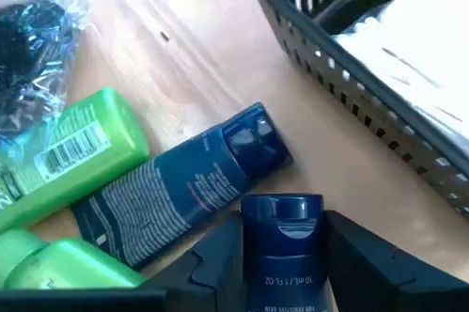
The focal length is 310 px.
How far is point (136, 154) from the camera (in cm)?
12.8
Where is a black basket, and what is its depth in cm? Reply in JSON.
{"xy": [304, 20], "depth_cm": 10.5}
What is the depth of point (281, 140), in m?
0.11
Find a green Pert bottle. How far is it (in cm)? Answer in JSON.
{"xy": [21, 262], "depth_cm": 11.1}
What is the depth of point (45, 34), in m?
0.15
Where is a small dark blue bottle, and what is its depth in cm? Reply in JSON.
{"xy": [288, 304], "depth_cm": 8.6}
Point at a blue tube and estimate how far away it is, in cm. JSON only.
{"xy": [161, 201], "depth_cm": 12.1}
